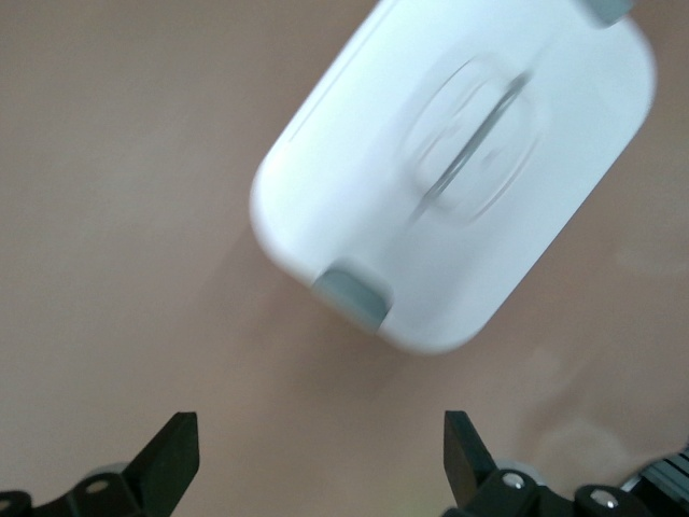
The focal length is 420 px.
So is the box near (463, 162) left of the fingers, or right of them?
right
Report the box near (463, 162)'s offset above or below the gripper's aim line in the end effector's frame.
12.9 centimetres up
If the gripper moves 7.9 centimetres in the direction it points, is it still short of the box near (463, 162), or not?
yes
